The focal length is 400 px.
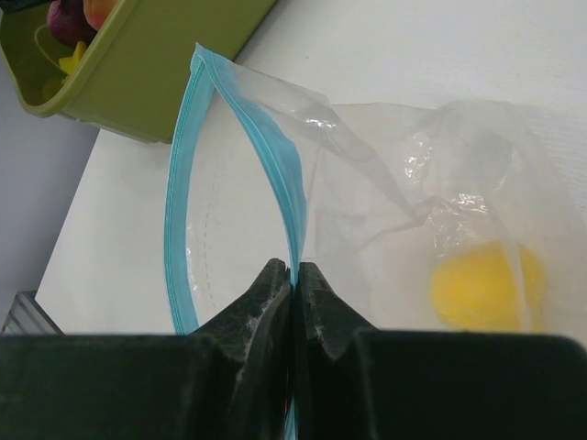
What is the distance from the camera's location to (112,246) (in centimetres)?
57.9

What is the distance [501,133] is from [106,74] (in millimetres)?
369

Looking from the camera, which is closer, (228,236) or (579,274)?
(579,274)

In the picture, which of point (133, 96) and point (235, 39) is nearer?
point (133, 96)

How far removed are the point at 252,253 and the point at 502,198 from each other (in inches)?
9.30

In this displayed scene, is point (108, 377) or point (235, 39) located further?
point (235, 39)

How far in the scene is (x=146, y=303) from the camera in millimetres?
516

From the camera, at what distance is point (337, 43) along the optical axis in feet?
1.394

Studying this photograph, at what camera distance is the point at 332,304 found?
0.098m

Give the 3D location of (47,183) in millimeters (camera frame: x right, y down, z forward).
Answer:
(-417, -61, 669)

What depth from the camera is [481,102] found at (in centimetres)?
33.1

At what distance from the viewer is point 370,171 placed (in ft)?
1.163

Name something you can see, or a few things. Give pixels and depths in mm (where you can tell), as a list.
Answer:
- teal-blue zipper [284,183]
- bag [391,183]: 344 mm
- yellow fruit [485,287]: 283 mm

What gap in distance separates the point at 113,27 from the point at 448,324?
0.388m

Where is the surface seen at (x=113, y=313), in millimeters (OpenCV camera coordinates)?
(-249, 130, 548)

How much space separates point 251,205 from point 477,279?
229 mm

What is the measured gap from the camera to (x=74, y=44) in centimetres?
52.7

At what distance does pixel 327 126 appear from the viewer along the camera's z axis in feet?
1.257
